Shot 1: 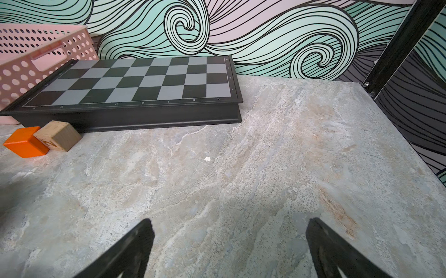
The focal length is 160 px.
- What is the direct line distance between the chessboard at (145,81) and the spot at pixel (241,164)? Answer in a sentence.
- Between the chessboard at (145,81) and the spot at pixel (241,164), the distance is 22.2 centimeters.
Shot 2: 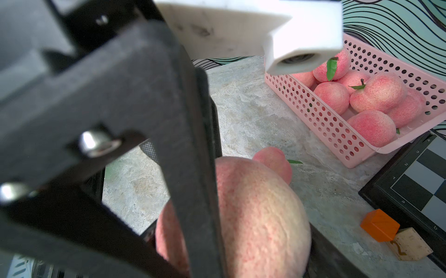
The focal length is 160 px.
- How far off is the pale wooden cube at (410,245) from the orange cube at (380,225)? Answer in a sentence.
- The Euclidean distance from the orange cube at (380,225) to the pale wooden cube at (410,245) measures 3.5 centimeters.
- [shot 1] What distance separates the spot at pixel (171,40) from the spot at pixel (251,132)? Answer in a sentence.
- A straight line from the spot at pixel (171,40) to the spot at pixel (251,132) would be 32.5 centimeters long.
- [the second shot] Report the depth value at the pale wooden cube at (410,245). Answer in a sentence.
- Measured from the camera, the pale wooden cube at (410,245) is 21.5 centimeters away.
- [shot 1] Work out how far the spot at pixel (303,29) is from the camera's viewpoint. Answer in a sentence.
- Looking through the camera, the spot at pixel (303,29) is about 36.1 centimeters away.
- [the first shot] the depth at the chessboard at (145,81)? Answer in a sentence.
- In camera coordinates, the chessboard at (145,81) has a depth of 28.4 centimeters.
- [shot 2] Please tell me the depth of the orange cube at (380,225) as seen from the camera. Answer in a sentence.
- Along the camera's viewing axis, the orange cube at (380,225) is 23.1 centimeters out.
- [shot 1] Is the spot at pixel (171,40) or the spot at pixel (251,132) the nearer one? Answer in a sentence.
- Looking at the spot at pixel (171,40) and the spot at pixel (251,132), the camera sits closer to the spot at pixel (251,132).
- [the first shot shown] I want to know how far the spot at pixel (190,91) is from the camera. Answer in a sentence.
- The estimated depth of the spot at pixel (190,91) from the camera is 26.7 centimeters.
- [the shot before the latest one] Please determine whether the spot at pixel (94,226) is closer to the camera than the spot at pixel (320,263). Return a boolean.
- false
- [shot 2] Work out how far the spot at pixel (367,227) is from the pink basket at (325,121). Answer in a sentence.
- The direct distance between the spot at pixel (367,227) and the pink basket at (325,121) works out to 18.0 centimeters.
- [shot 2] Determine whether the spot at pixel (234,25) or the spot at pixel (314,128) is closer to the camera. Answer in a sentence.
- Depth-wise, of the spot at pixel (234,25) and the spot at pixel (314,128), the nearer is the spot at pixel (234,25).
